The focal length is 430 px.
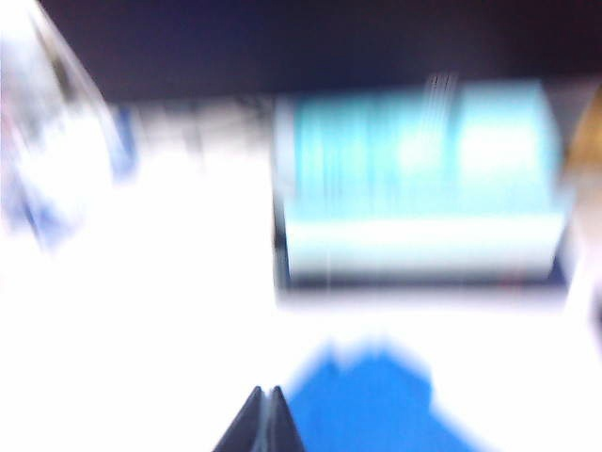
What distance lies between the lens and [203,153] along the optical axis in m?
0.551

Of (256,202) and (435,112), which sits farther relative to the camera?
(256,202)

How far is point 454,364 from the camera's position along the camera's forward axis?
0.401m

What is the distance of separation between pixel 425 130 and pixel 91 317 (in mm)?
392

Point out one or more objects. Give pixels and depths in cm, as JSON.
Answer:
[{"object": "rag", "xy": [376, 406], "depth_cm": 38.5}]

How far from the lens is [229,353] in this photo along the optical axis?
424 millimetres

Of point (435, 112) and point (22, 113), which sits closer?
point (435, 112)

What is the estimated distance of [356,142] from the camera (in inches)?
16.16

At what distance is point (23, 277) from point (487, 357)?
1.638ft

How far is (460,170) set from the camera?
15.08 inches

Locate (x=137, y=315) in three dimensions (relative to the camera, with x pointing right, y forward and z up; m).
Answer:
(-0.177, 0.451, -0.096)

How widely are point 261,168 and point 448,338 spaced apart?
0.947ft

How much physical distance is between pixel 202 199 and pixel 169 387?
0.702 ft

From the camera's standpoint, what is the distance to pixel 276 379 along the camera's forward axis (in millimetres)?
408

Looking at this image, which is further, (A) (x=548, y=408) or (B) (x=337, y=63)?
(A) (x=548, y=408)

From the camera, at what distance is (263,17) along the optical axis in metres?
0.275

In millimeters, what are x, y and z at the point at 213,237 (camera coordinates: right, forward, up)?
(-106, 489, -15)

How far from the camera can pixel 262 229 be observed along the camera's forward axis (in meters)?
0.489
